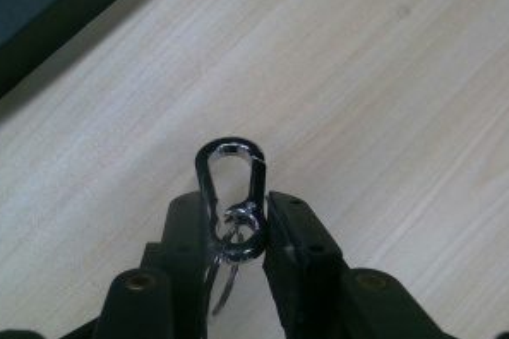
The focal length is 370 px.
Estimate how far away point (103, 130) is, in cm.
14.4
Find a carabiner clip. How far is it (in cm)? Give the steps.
Pixel: (244, 213)
Opposite edges: (224, 137), (248, 257)
Span in the image = √((248 − 224)² + (257 − 137)²) = 122 px
Physical span ≈ 3.5 cm
Depth = focal length × physical span ÷ span in the image = 370 × 3.5 ÷ 122 = 10.6 cm
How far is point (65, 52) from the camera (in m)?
0.142
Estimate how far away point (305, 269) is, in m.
0.076
